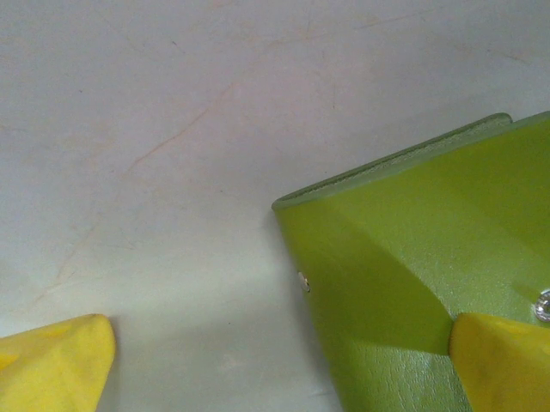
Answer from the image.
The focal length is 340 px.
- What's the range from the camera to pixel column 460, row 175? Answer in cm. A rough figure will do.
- Around 8 cm.
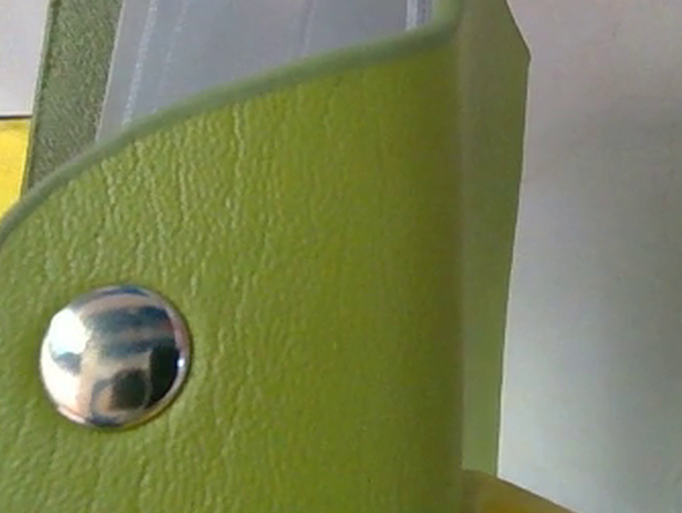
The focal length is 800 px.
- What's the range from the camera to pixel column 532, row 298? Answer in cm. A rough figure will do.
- Around 19 cm.
